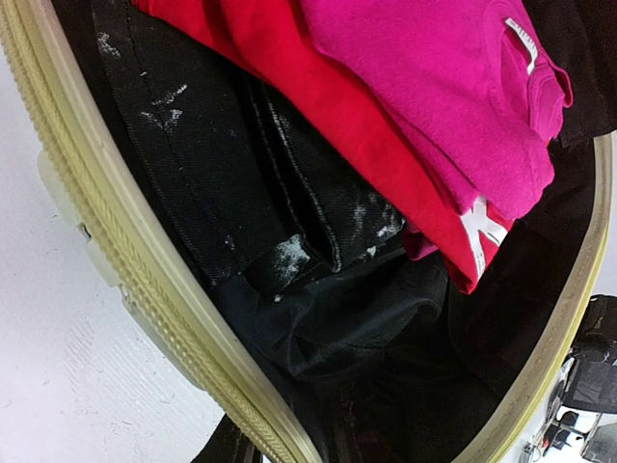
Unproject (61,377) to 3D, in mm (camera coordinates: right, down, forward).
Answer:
(-125, 79, 128)

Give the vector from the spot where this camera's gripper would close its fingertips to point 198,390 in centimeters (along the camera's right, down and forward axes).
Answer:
(-5.8, 4.1, 7.4)

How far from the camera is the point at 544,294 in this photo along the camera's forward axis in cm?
20.3

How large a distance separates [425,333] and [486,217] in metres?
0.100

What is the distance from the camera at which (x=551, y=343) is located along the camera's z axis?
17.0cm

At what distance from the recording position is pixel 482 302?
21.7cm

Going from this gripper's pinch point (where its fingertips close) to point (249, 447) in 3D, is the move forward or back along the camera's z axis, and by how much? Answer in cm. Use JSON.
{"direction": "back", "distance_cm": 2.7}

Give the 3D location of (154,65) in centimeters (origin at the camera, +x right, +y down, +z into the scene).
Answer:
(-5.5, -6.1, 10.7)

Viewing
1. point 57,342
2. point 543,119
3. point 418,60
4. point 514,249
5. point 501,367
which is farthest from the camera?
point 514,249

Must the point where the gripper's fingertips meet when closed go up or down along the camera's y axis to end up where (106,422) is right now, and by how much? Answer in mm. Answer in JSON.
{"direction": "down", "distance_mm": 58}

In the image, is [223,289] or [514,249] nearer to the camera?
[223,289]

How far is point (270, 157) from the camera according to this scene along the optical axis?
0.405 ft

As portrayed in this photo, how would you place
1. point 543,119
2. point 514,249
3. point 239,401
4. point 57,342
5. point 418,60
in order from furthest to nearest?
point 514,249 → point 543,119 → point 57,342 → point 418,60 → point 239,401

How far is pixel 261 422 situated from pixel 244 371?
0.043 feet

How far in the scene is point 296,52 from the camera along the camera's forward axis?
3.87 inches

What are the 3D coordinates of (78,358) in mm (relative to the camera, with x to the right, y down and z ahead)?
(-114, 67, 133)

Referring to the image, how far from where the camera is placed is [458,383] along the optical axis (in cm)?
18.4

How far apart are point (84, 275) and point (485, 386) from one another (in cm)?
24.1

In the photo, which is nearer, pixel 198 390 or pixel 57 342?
pixel 57 342

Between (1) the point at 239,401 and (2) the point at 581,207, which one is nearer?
(1) the point at 239,401

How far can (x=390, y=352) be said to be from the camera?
7.86 inches

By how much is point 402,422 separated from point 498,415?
62 millimetres

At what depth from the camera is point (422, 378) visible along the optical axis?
0.642ft

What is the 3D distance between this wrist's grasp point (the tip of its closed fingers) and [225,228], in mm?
68

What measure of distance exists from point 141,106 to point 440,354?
22.1 centimetres

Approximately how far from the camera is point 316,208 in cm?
12.0

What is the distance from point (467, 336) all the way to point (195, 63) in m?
0.228
